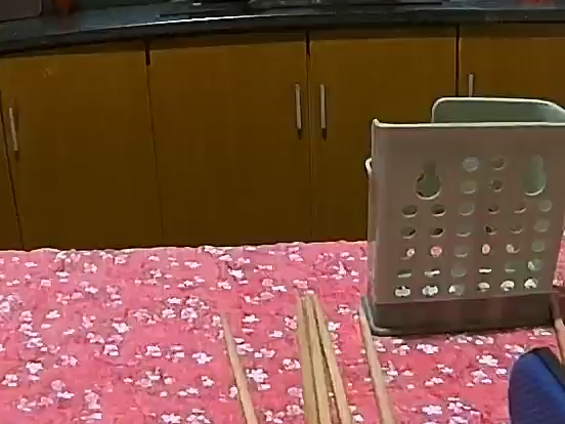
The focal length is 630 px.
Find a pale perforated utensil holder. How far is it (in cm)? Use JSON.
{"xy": [472, 187], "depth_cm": 36.7}
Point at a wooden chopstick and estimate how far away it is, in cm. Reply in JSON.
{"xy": [251, 419], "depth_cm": 32.6}
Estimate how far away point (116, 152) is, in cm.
152.2
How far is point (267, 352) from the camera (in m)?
0.40
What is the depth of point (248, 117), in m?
1.51
